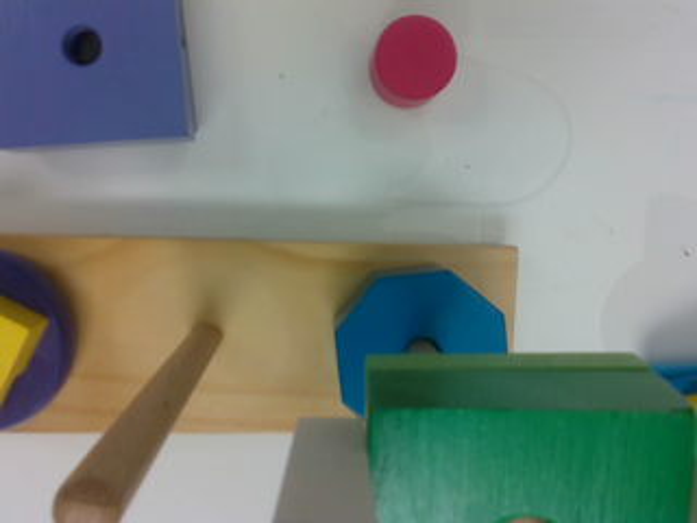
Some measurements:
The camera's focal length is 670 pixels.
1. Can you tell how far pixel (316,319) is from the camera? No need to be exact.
30 centimeters.
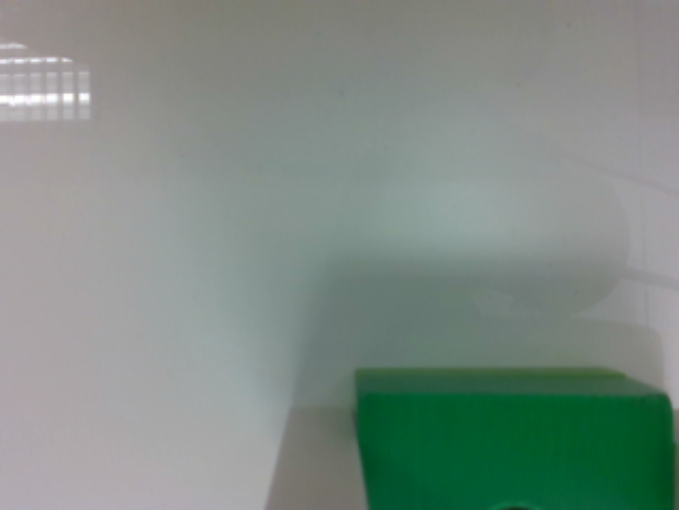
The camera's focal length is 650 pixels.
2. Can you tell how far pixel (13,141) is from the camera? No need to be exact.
15 centimeters.
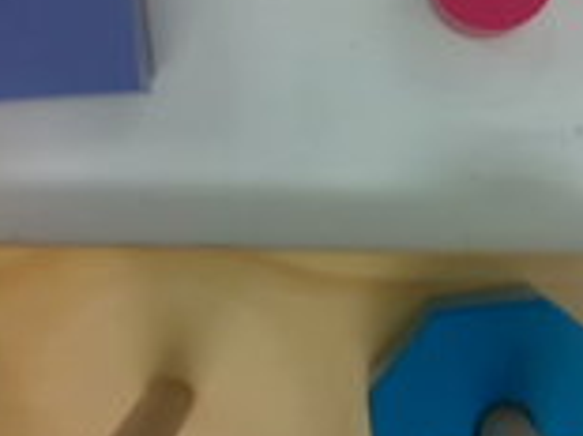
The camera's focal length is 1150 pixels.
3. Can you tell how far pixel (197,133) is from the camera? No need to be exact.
34 centimeters.
